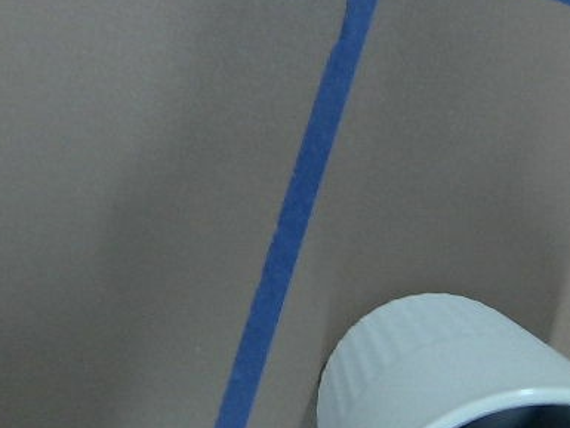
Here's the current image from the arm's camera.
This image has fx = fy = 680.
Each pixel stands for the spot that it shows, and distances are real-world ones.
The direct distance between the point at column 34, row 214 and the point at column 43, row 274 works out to 1.9 centimeters.
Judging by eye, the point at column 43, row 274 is 21.7 centimeters from the camera.
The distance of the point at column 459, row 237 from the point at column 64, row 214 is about 13.0 centimeters.
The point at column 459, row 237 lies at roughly 23.4 centimeters from the camera.
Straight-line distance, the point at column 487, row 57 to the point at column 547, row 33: 2.3 centimeters.
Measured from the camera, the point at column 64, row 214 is 21.6 centimeters away.
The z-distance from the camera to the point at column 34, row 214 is 21.5 centimeters.
